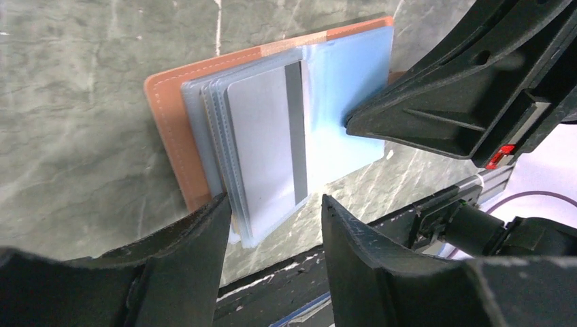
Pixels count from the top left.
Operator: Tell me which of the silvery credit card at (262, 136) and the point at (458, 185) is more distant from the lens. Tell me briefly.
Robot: The point at (458, 185), by depth.
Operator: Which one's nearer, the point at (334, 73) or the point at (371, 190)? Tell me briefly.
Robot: The point at (334, 73), by the look of it.
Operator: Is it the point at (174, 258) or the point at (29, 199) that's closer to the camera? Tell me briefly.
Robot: Pretty sure it's the point at (174, 258).
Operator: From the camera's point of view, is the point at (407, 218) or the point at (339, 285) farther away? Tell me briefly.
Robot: My answer is the point at (407, 218).
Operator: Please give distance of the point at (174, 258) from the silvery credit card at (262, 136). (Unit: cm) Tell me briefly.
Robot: About 8.3 centimeters, straight-line.
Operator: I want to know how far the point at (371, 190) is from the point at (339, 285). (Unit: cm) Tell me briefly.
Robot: Around 20.2 centimeters, point to point.
